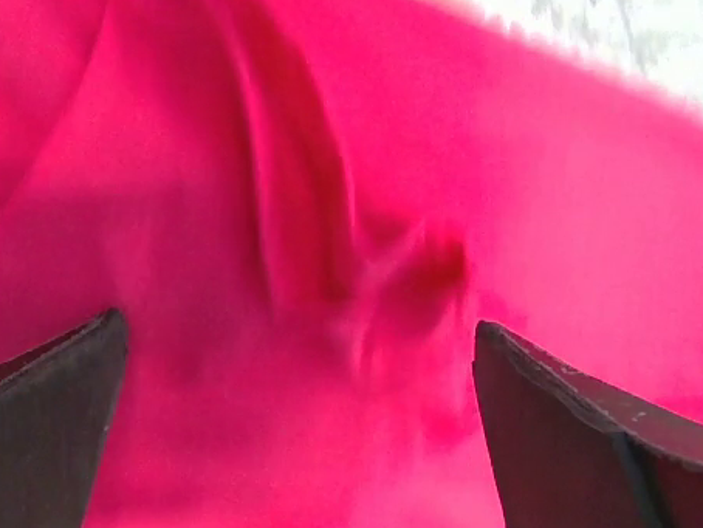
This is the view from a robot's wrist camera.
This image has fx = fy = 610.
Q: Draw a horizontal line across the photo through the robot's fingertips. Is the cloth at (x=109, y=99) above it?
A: yes
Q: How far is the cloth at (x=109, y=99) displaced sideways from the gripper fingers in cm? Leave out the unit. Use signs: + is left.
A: +4.5
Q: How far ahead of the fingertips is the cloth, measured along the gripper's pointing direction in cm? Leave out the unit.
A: 3.8
